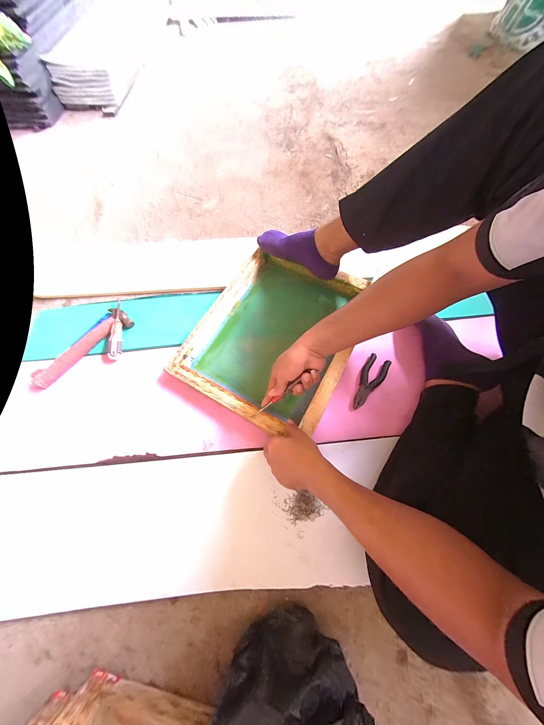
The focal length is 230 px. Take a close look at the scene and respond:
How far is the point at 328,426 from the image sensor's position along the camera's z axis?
0.527 meters

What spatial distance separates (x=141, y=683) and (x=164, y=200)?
1.204 metres

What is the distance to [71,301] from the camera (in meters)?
0.682

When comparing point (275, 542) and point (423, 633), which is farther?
point (275, 542)

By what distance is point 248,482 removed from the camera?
48.7 centimetres

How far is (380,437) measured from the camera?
50.6 cm

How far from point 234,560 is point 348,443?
1.031 ft

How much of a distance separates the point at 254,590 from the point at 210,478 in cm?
20.8

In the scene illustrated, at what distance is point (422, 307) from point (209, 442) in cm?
47.9

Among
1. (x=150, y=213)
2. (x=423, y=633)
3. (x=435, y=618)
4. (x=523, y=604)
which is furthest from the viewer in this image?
(x=150, y=213)

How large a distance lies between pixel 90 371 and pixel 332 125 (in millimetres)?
1287

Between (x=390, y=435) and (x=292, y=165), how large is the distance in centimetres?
101.2

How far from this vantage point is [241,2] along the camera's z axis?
137.5cm

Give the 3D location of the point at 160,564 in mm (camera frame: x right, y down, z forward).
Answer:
(-210, 380, 440)

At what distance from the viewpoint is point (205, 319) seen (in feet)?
1.960

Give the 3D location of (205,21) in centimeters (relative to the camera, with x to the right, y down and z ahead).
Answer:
(-39.6, -202.2, 138.8)

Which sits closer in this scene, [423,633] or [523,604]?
[523,604]

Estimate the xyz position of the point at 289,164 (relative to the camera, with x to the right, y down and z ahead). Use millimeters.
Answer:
(66, -764, 903)

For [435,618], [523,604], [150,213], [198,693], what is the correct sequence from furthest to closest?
[150,213]
[198,693]
[435,618]
[523,604]

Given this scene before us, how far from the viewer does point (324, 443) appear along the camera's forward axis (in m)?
0.508

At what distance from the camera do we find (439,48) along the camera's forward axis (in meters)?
1.039

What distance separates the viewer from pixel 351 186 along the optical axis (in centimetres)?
84.9

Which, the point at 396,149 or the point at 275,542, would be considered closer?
the point at 275,542
